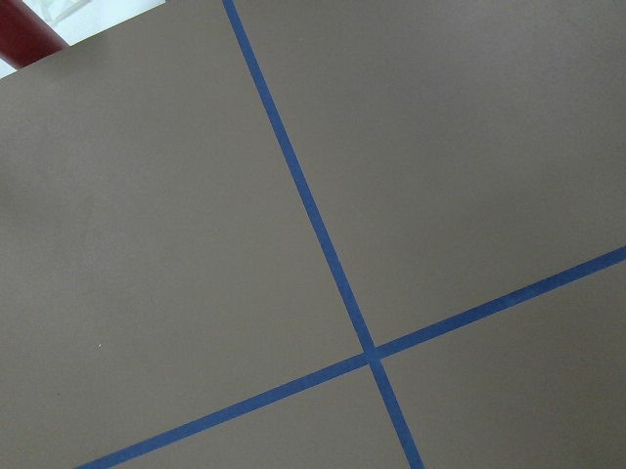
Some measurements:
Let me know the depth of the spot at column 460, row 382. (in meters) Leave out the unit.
0.359
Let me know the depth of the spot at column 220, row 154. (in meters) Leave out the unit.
0.429
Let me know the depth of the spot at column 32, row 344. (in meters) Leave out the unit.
0.416
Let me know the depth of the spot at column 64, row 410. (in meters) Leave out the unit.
0.399
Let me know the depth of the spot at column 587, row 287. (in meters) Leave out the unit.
0.359
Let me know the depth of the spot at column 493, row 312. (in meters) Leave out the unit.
0.366
